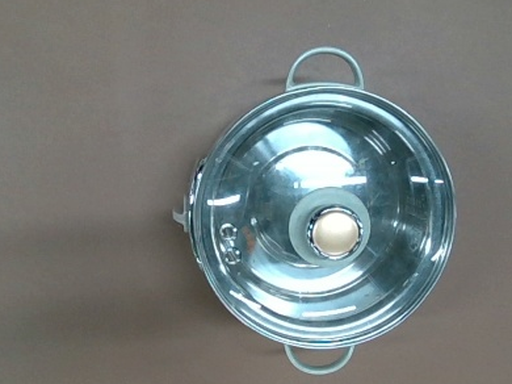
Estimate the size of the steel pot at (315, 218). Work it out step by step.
Real span ~ 24.3 cm
Edge pixels: (230, 310), (416, 123)
Span in pixels = sqrt((416 - 230)**2 + (310 - 123)**2) = 264 px
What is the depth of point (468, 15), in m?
0.571
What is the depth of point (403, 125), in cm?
47.0
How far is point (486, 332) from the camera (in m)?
0.628
